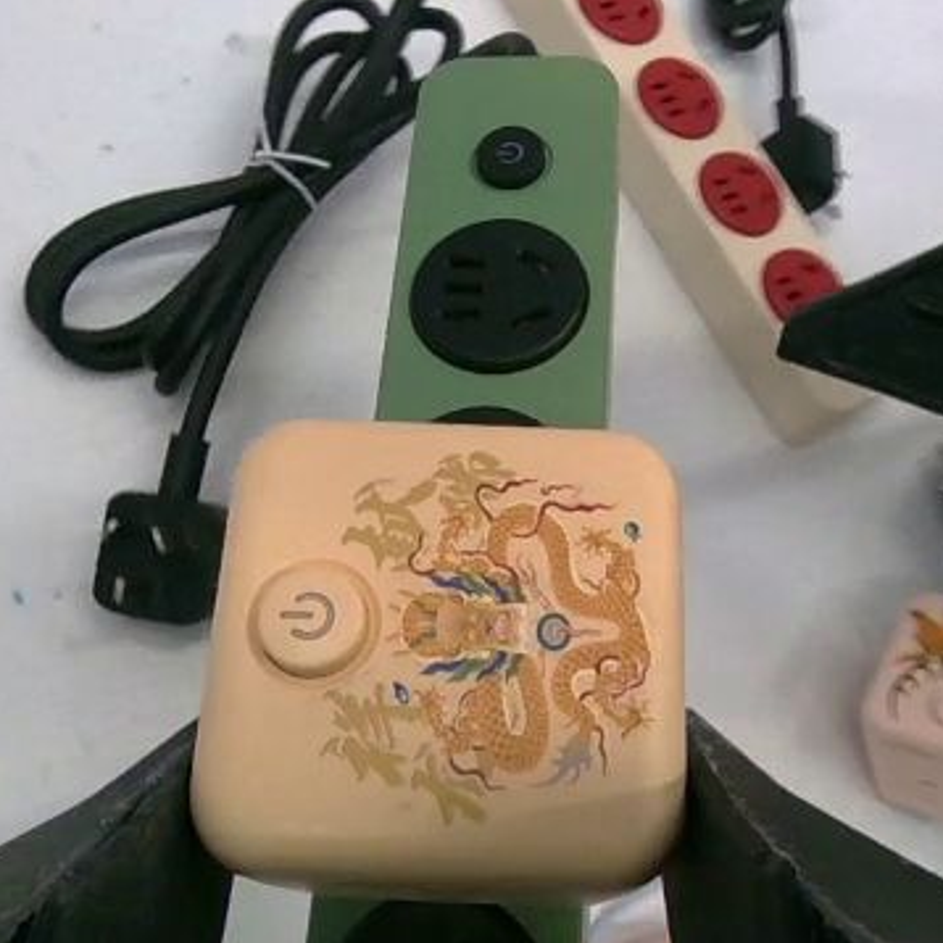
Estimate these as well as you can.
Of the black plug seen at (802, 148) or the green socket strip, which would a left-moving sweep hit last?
the green socket strip
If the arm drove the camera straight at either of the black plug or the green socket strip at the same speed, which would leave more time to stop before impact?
the black plug
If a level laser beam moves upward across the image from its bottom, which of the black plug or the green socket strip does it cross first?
the green socket strip
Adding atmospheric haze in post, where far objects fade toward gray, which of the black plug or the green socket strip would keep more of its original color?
the green socket strip
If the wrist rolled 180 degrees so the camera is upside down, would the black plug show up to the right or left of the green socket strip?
left
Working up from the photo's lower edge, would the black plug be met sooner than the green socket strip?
no
